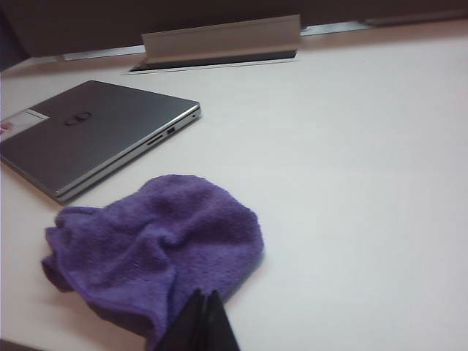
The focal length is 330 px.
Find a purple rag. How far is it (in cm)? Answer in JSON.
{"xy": [157, 249], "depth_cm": 24.3}
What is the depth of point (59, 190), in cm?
36.2
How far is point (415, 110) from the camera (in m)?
0.401
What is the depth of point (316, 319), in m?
0.214
